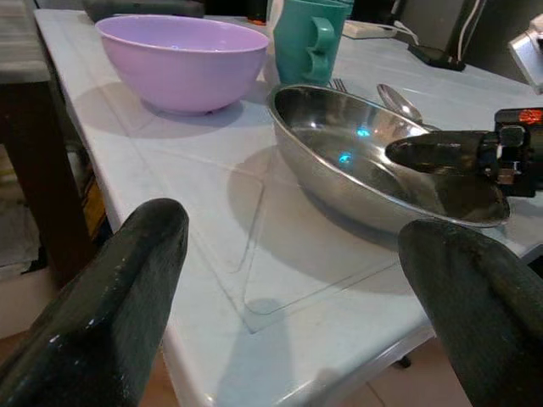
Operator: Tell me the distance between the camera and the spot at (158, 331). Measure in inches. Answer in a sentence.
Robot: It's roughly 3.1 inches from the lens.
Operator: Tell me the distance between the camera and the spot at (209, 175). Measure in inches. Answer in a sentence.
Robot: It's roughly 9.2 inches from the lens.
Operator: Tell me the distance between the camera and the spot at (282, 283). Measure in inches. Answer in a sentence.
Robot: It's roughly 6.5 inches from the lens.
Operator: Tell me the distance between the camera and the spot at (158, 164). Measure in inches. Answer in a sentence.
Robot: It's roughly 9.3 inches from the lens.
Operator: Tell me the distance between the camera and the spot at (152, 205). Measure in inches. Answer in a sentence.
Robot: It's roughly 3.5 inches from the lens.
Operator: Tell me the distance between the camera and the spot at (330, 211). Measure in inches. Answer in a sentence.
Robot: It's roughly 8.6 inches from the lens.
Operator: distance camera the spot at (327, 104)
Measure in inches. Answer in a sentence.
Robot: It's roughly 10.9 inches from the lens.
